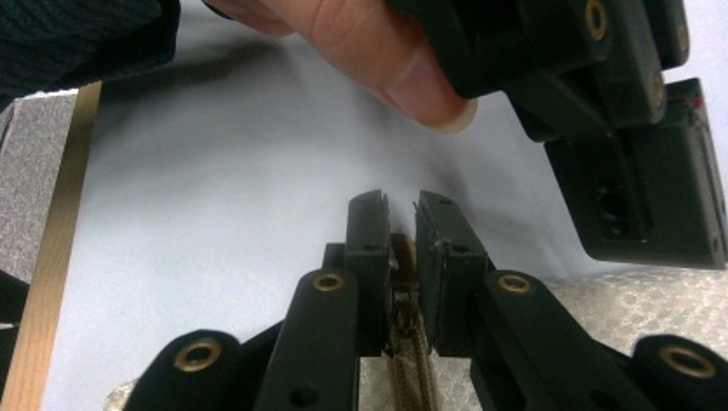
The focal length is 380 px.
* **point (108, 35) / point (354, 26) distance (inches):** 3.7
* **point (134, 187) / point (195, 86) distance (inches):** 1.9
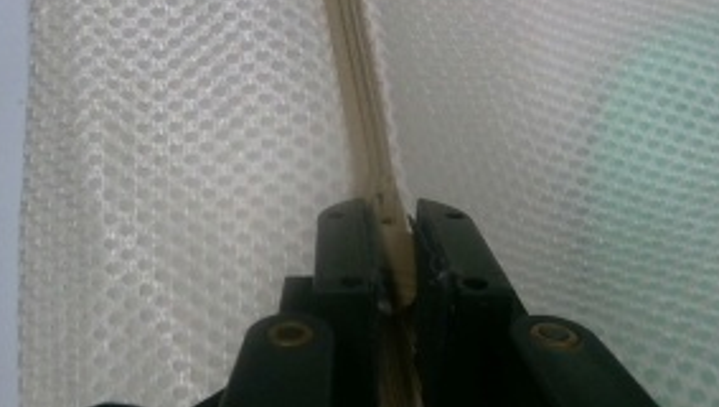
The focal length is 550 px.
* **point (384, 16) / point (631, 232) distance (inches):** 3.2
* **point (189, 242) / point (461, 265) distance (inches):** 2.1
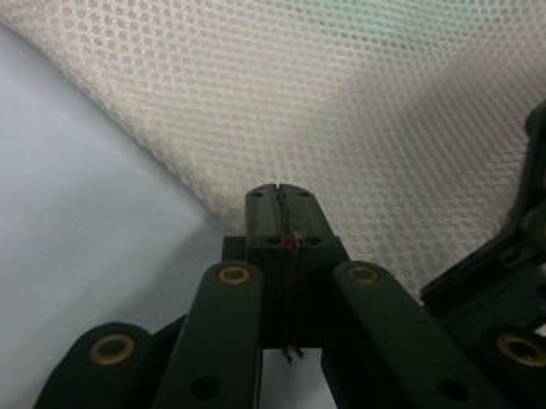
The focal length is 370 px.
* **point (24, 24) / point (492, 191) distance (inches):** 6.7
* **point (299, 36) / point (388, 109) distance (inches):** 1.8
